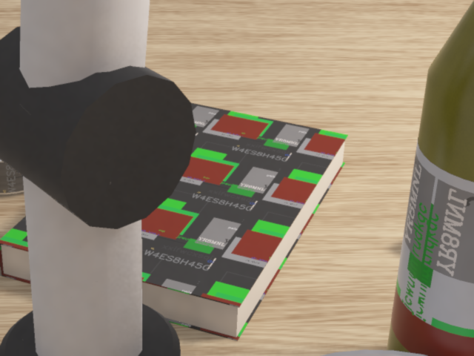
Which is the more faraway one, point (76, 337) or point (227, 225)?
Answer:
I'd go with point (227, 225).
Estimate the true distance between point (227, 225) and point (110, 4). No need to be exact.
Answer:
Best guess: 26 centimetres.
Guess how far point (110, 4) is from the lens. No need to be exact.
Answer:
About 41 centimetres from the camera.
